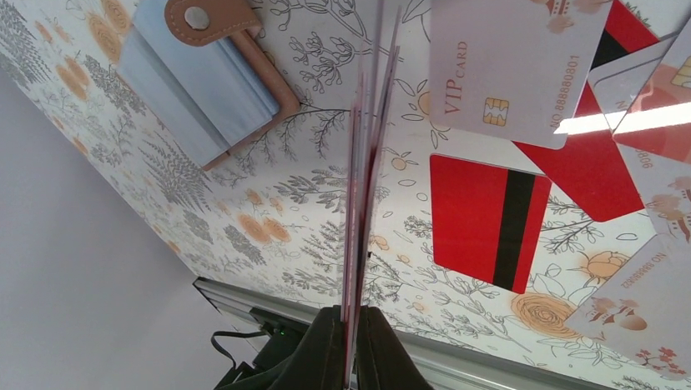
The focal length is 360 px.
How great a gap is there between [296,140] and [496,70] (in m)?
0.128

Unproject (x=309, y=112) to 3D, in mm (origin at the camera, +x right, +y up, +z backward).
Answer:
(-20, 46, -201)

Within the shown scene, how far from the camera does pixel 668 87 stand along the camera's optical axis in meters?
0.104

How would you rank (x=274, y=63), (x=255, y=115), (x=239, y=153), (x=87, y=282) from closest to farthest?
(x=274, y=63) → (x=255, y=115) → (x=239, y=153) → (x=87, y=282)

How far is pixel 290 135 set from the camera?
0.736 ft

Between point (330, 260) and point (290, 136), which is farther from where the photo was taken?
point (330, 260)

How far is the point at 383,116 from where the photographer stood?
167 mm

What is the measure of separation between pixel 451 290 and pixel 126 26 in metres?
0.287

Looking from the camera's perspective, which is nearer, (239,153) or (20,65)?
(239,153)

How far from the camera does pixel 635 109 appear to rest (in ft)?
0.367

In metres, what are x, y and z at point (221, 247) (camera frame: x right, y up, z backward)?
(-0.158, -0.068, -0.456)

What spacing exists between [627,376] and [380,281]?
6.25 inches

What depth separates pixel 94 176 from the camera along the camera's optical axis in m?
0.595

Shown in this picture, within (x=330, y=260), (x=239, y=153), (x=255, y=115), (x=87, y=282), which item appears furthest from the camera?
(x=87, y=282)

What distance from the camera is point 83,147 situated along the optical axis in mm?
519

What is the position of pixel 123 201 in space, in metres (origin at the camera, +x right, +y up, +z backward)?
(-0.387, -0.011, -0.624)

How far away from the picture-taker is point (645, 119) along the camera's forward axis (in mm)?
112

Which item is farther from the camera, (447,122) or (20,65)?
(20,65)

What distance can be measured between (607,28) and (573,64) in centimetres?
1.3

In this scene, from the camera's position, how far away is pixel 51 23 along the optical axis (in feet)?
1.027

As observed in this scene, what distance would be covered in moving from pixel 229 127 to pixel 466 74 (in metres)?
0.157

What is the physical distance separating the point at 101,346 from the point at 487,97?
0.710 metres

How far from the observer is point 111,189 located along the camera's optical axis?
61.0cm
